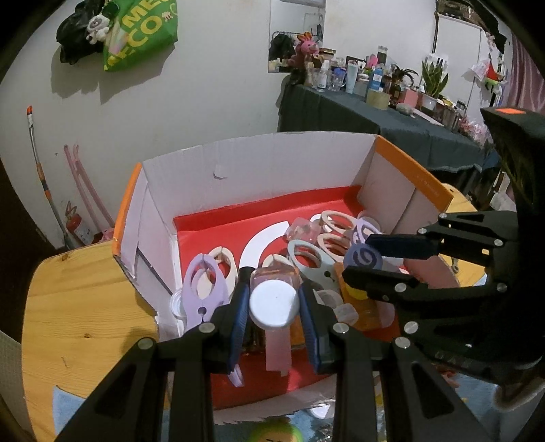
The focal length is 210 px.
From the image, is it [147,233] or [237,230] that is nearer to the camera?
[147,233]

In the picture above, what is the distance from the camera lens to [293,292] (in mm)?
117

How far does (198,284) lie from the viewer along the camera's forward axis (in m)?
0.167

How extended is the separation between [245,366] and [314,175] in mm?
221

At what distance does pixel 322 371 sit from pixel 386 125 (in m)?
0.640

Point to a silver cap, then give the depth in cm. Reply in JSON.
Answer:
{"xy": [273, 305], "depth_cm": 11.2}

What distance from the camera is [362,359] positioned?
5.8 cm

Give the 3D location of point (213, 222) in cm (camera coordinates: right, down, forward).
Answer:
(-7.1, -1.7, 24.2)

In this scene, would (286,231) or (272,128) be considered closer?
(286,231)

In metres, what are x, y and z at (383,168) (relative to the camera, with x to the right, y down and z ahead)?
(0.142, -0.087, 0.231)

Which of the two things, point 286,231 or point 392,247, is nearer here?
point 392,247

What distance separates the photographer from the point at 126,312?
0.585 ft

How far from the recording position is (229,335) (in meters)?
0.076

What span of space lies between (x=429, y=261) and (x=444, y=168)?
842mm

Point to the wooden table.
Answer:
(78,299)

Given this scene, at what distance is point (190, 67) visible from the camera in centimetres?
65.6

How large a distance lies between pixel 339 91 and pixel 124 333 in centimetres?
110.6

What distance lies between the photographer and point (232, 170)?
0.207m

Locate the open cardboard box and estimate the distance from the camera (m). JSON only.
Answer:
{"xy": [258, 163], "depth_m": 0.212}

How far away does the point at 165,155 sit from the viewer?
0.540 ft
